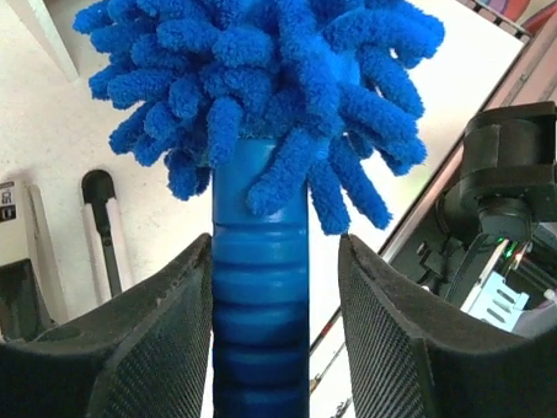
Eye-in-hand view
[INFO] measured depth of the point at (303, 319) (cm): 13.1
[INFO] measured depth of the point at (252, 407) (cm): 12.8
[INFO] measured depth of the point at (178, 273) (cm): 10.8
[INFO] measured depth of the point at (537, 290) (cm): 44.5
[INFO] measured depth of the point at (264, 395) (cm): 12.8
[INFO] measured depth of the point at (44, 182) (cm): 43.9
